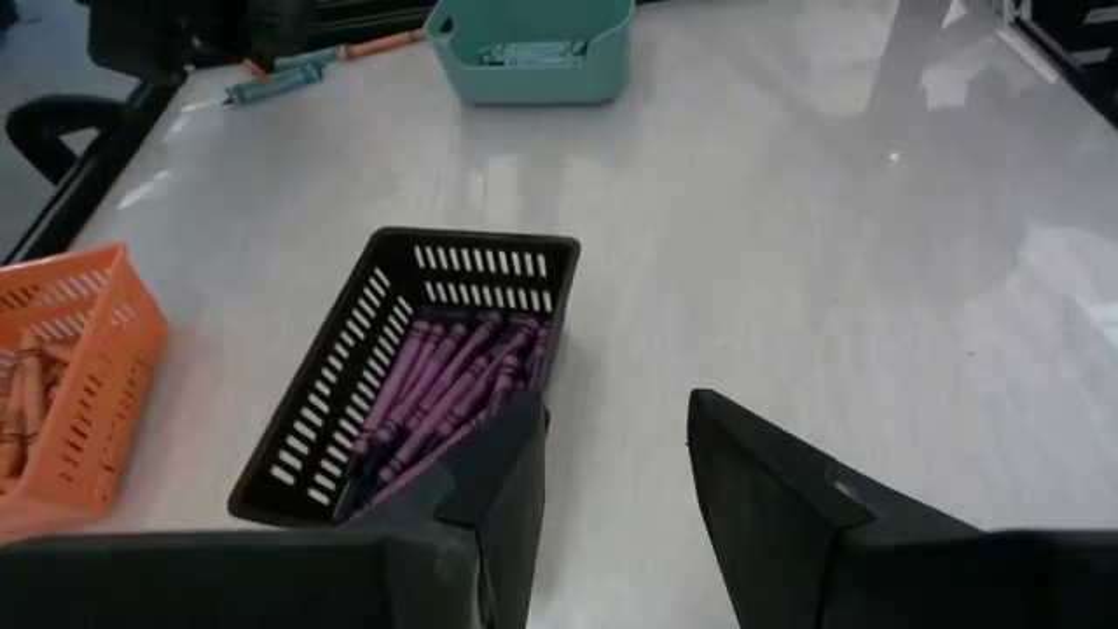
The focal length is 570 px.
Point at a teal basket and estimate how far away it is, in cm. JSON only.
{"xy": [545, 27], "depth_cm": 49.0}
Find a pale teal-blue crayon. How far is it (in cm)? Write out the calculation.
Position in the image: (247, 93)
Opposite edges: (228, 98), (322, 71)
Size in pixels = √((322 - 228)² + (98 - 71)²) = 98 px
Physical size ≈ 9.0 cm
Depth = focal length × physical size / size in pixels = 570 × 9.0 / 98 = 52.3 cm
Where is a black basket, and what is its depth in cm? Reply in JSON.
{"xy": [432, 273], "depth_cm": 31.7}
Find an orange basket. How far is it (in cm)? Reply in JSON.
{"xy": [75, 297], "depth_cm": 33.5}
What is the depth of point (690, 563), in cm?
23.3
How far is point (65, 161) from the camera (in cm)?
47.1
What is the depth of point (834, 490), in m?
0.07
